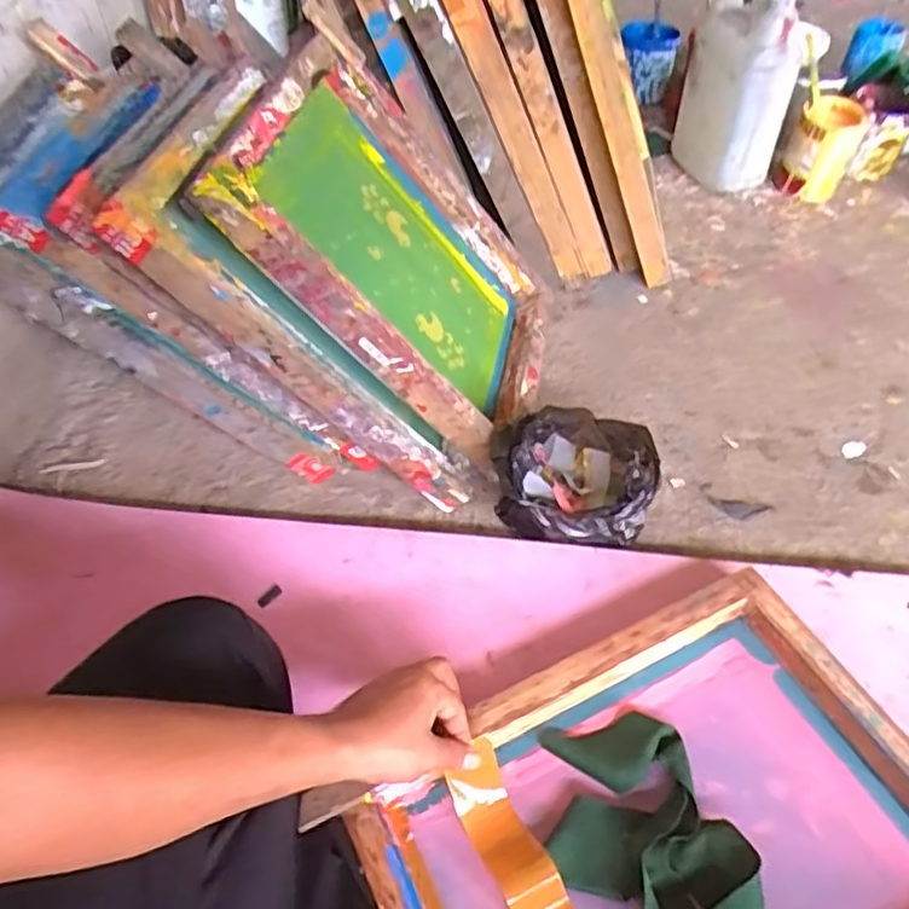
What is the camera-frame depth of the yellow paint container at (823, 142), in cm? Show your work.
Edges: (854, 99), (800, 200)
Physical size across the view ≈ 19.3 cm
Size in pixels = √((854 − 800)² + (200 − 99)²) = 115 px
Focal length ≈ 730 px
Distance from the camera = focal length × physical size / size in pixels = 730 × 19.3 / 115 = 122.5 cm
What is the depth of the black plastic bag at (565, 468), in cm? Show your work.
Edges: (491, 458), (660, 459)
Physical size across the view ≈ 19.1 cm
Size in pixels = √((660 − 491)² + (459 − 458)²) = 169 px
Distance from the camera = focal length × physical size / size in pixels = 730 × 19.1 / 169 = 82.5 cm
